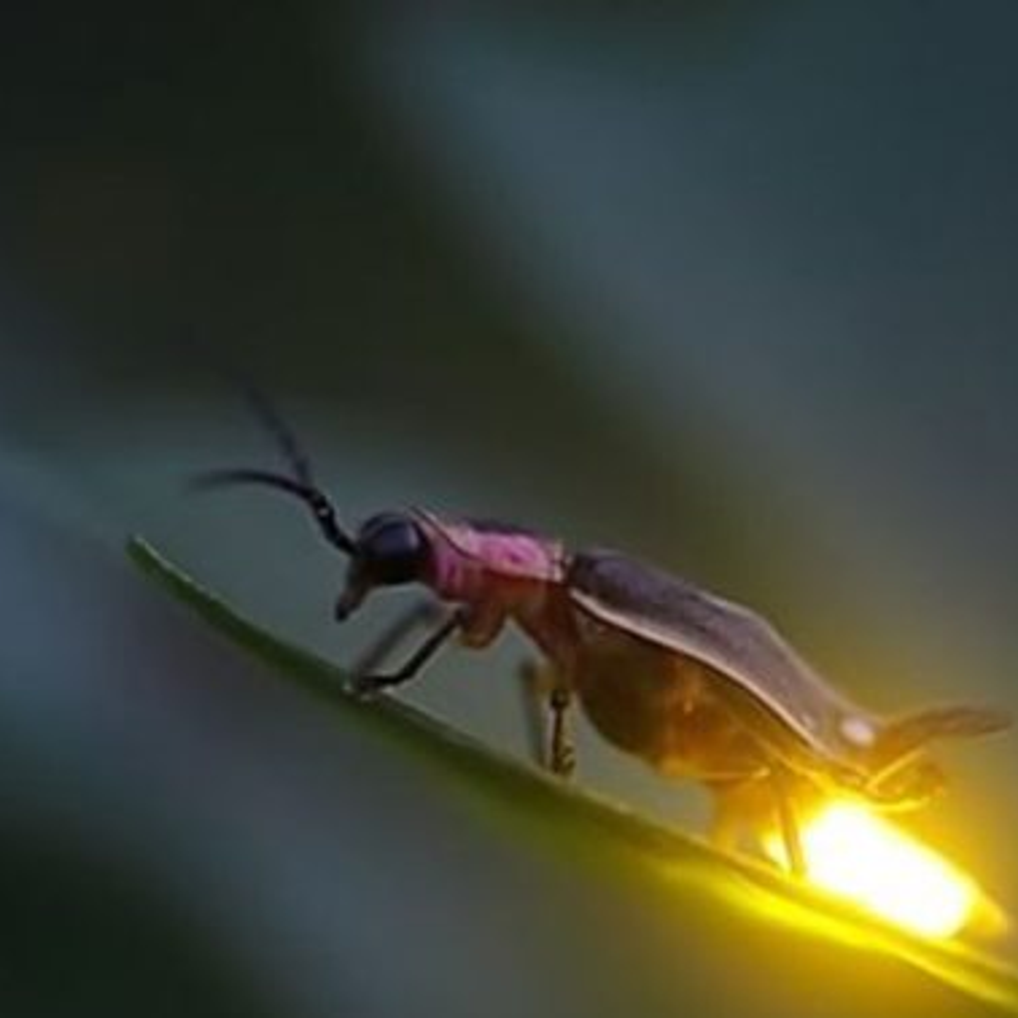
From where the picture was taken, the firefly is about 9 centimeters away.
